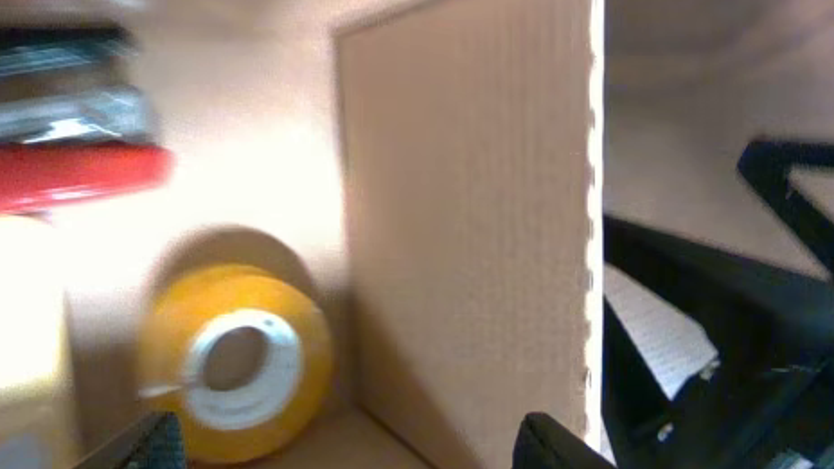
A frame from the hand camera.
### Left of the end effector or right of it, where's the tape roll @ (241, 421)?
left

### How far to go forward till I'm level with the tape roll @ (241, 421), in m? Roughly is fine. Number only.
0.06

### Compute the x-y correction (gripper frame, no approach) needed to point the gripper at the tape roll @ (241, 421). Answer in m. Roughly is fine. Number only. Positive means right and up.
(-0.03, -0.06)

